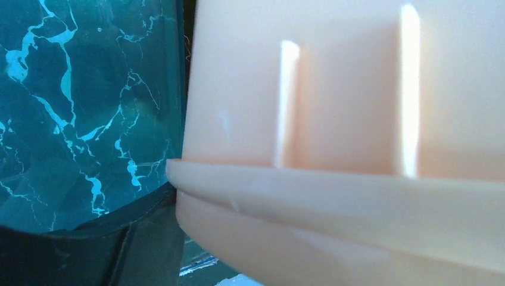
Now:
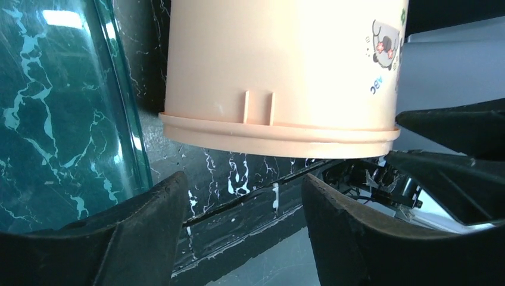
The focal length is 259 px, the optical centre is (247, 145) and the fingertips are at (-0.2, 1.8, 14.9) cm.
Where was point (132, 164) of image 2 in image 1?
[165, 145]
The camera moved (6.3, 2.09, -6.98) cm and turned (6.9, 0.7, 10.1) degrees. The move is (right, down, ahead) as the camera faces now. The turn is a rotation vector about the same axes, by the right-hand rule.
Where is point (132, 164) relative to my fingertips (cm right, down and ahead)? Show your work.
Match in image 1: (165, 145)
Lens distortion: small
Without the rotation = (165, 145) rotated by (-6.9, -0.7, -10.1) degrees = (165, 191)
Shift in x = 165 − 132 = 33 px
Pixels from centre = 165 − 247 = -82 px
Depth = (focal length × move right − pixels from centre × move ahead) / shift = (259 × 6.3 − (-82) × (-6.98)) / 33 = (1631.7 − 572.36) / 33 = 1059.34 / 33 = 32.1 cm
Right of the camera ≈ -14.4 cm
Down from the camera ≈ 2.3 cm
Offset = (right, down, depth) − fingertips = (-14.4, 2.3, 32.1) − (-0.2, 1.8, 14.9) = (-14.2, 0.5, 17.2) cm
Between the fingers? no
